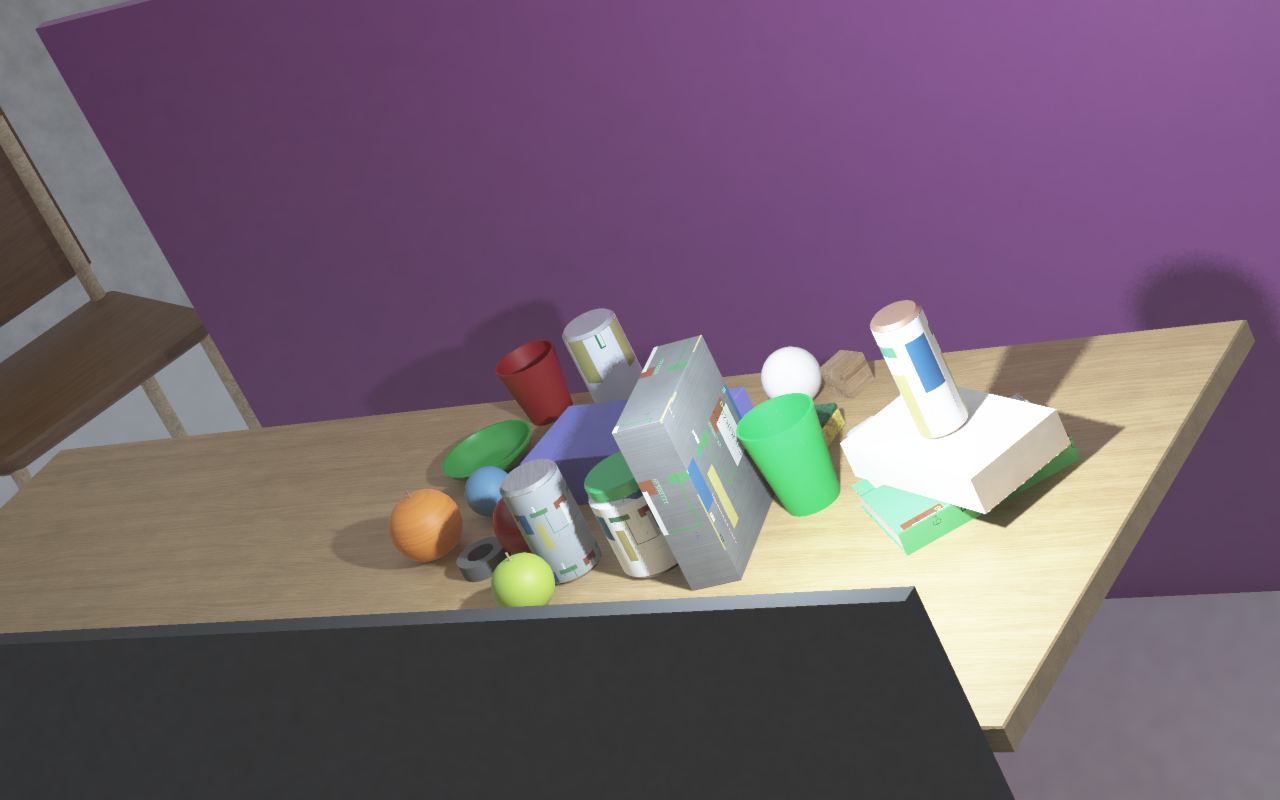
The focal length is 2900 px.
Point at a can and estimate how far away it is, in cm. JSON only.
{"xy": [550, 519], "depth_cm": 302.7}
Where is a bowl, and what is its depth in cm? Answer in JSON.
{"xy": [488, 449], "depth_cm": 342.1}
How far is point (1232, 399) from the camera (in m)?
3.45
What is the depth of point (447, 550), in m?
3.23
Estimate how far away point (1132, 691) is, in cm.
353.8
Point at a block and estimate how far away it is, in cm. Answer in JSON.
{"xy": [846, 374], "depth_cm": 313.7}
